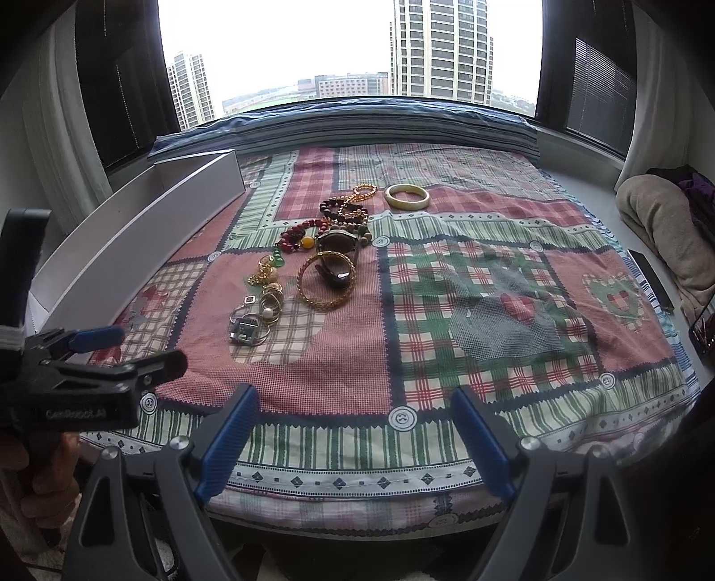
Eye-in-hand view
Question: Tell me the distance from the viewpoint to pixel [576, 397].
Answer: About 19.3 cm.

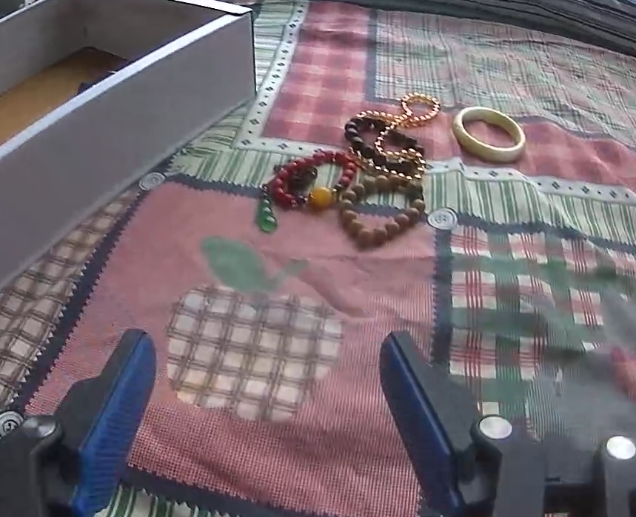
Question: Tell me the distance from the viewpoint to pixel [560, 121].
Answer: About 45.1 cm.

